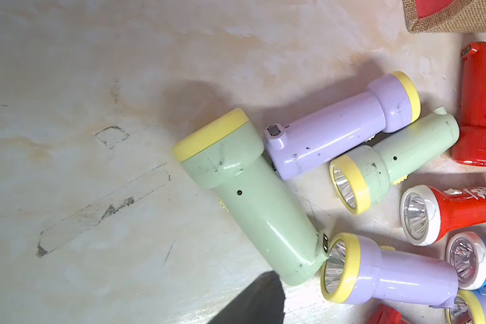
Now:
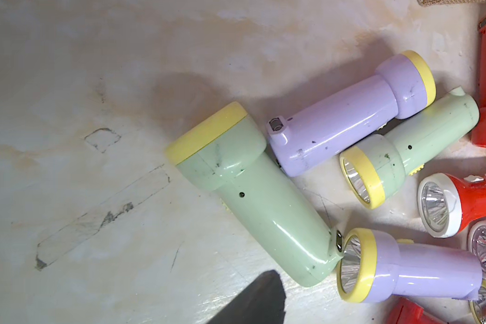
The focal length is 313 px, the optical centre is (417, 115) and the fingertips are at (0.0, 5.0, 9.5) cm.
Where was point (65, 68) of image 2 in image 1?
[84, 70]
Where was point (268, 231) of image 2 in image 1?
[260, 229]
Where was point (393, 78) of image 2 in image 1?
[382, 95]
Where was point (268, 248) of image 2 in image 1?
[259, 246]
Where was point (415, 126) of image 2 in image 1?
[401, 140]
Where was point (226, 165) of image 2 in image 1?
[227, 164]
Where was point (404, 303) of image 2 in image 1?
[383, 309]
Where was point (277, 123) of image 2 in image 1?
[275, 129]
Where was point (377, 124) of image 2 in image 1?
[366, 136]
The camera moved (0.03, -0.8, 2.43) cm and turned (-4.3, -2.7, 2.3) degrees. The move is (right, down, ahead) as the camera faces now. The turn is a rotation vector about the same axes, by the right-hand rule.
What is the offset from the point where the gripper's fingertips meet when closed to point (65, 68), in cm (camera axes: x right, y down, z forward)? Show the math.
Same point in image 1: (84, 70)
Lens distortion: small
With the camera's turn undone = (84, 70) rotated by (4.3, 2.7, -2.3) degrees = (108, 61)
Parallax in x = 108 - 65 = 43 px
Pixels from centre = 108 - 417 = -309 px
Depth = (focal length * move right - pixels from centre * move ahead) / parallax = (313 * 0.03 - (-309) * 2.43) / 43 = (9.39 - (-750.87)) / 43 = 760.26 / 43 = 17.7 cm
Right of the camera: about -20.0 cm
Down from the camera: about -2.4 cm
From the fingertips = (right, down, depth) - fingertips = (-20.0, -2.4, 17.7) - (0.0, 5.0, 9.5) = (-20.0, -7.4, 8.2) cm
Is that point where the fingertips would close? no
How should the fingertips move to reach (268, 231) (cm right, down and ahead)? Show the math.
Same point in image 1: (260, 229)
Lens distortion: small
With the camera's turn undone = (260, 229) rotated by (4.3, 2.7, -2.3) degrees = (286, 207)
Parallax in y = 207 - 231 = -24 px
Pixels from centre = 207 - 115 = 92 px
Depth = (focal length * move down - pixels from centre * move ahead) / parallax = (313 * (-0.8) - 92 * 2.43) / (-24) = (-250.4 - 223.56) / (-24) = -473.96 / (-24) = 19.7 cm
Right of the camera: about -9.4 cm
Down from the camera: about 6.9 cm
From the fingertips = (right, down, depth) - fingertips = (-9.4, 6.9, 19.7) - (0.0, 5.0, 9.5) = (-9.4, 1.9, 10.2) cm
Is that point where the fingertips would close? no
